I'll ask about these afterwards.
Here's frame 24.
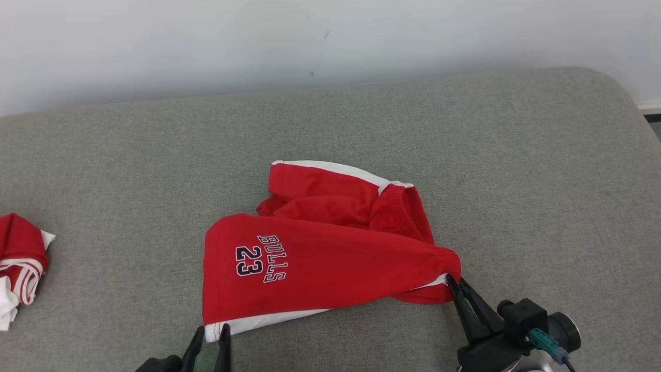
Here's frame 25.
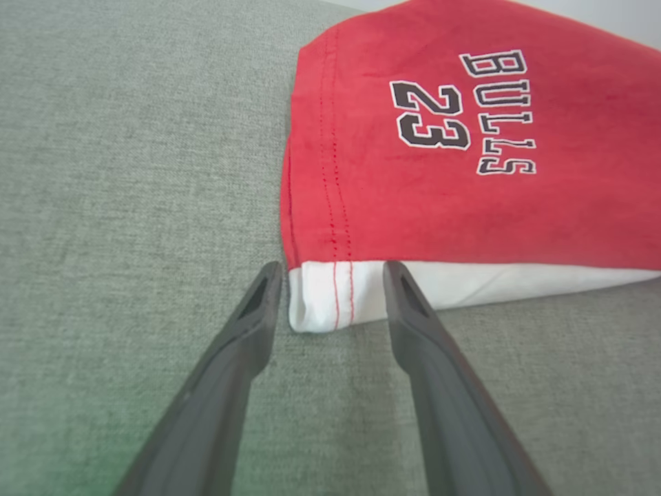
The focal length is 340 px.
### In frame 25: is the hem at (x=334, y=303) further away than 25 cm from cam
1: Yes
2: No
2

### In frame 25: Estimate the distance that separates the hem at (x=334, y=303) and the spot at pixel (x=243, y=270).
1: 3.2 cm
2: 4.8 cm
1

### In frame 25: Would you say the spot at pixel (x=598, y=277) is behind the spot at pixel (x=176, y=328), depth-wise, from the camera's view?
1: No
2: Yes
2

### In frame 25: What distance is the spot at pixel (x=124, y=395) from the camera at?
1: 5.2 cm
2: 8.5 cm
2

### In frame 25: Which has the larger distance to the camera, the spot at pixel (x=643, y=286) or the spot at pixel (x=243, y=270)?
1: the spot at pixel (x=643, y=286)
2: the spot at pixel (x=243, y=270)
1

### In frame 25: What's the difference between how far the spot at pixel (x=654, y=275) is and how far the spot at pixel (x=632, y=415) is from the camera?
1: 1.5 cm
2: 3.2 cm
2

